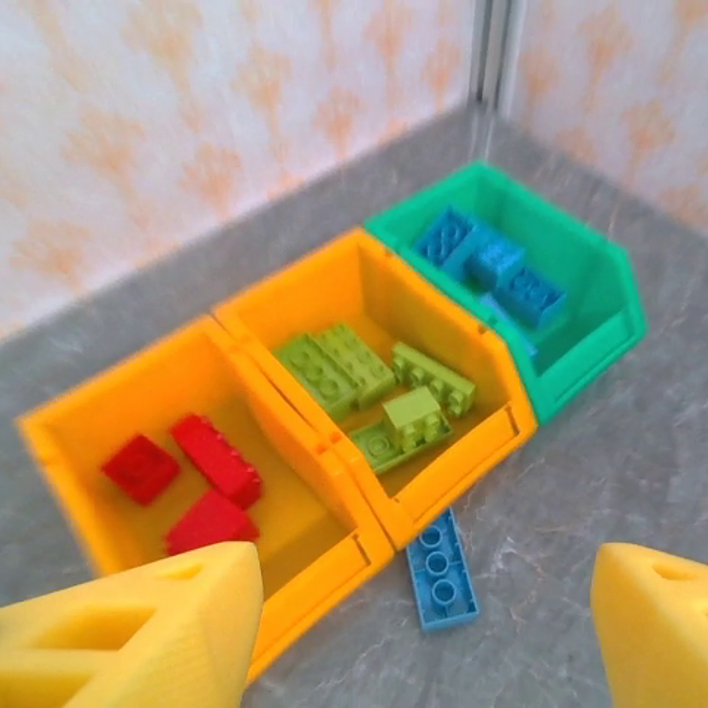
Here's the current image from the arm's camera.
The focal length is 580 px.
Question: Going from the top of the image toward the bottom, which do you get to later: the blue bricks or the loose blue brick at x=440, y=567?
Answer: The loose blue brick.

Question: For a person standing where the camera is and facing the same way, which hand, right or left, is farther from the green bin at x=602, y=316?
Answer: Left.

